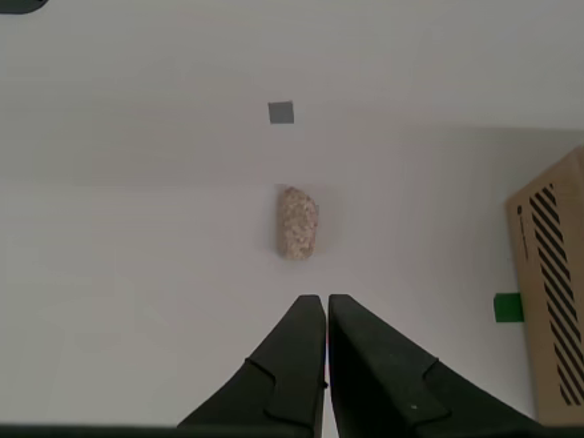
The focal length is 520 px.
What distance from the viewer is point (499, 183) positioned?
1.583ft

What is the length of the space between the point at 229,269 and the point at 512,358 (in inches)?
9.61

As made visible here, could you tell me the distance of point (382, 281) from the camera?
44.1cm

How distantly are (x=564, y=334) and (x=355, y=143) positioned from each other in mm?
230

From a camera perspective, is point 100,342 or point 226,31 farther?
point 226,31

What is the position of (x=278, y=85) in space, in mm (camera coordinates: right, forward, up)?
(-13, 492, 125)

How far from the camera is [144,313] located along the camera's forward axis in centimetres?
41.3

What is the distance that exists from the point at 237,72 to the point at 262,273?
194 millimetres

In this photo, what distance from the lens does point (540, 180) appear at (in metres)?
0.422

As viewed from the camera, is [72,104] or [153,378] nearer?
[153,378]

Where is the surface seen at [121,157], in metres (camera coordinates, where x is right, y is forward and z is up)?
(-0.149, 0.452, 0.054)

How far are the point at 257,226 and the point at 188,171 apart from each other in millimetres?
79

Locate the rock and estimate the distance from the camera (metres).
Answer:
[295, 224], 0.416 metres

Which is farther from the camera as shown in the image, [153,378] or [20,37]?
[20,37]

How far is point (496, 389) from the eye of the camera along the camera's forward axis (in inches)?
16.56

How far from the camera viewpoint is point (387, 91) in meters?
0.502

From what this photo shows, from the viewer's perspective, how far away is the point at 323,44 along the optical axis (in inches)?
20.15

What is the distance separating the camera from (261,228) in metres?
0.445
